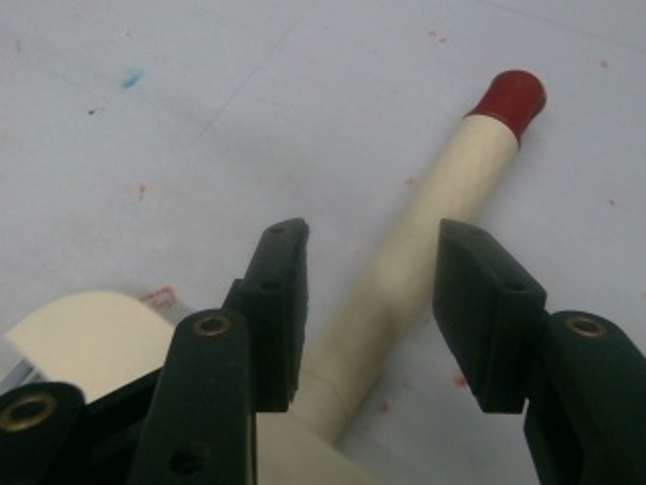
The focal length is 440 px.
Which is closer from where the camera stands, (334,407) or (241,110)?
(334,407)

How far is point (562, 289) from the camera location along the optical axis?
0.14 meters

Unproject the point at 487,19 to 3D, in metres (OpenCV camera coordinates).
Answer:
(0.077, -0.105, 0.202)

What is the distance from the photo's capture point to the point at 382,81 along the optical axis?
0.19 meters

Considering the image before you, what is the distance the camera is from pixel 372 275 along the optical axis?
0.14 m

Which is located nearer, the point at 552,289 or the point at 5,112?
the point at 552,289

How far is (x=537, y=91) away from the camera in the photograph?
165 mm

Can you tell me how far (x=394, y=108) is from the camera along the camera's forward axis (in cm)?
18.1

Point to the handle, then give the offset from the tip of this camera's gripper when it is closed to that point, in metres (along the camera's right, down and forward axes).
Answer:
(414,247), offset (0.016, -0.007, 0.023)

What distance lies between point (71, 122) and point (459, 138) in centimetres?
15.7

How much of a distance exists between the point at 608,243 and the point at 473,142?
0.06 meters

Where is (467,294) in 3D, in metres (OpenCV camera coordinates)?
(0.029, 0.010, 0.086)

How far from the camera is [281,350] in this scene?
7.9 centimetres

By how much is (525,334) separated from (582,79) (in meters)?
0.16

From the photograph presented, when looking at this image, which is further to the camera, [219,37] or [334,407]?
[219,37]

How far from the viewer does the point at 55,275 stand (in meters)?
0.15

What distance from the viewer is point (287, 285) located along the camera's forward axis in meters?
0.08

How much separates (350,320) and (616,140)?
13.1cm
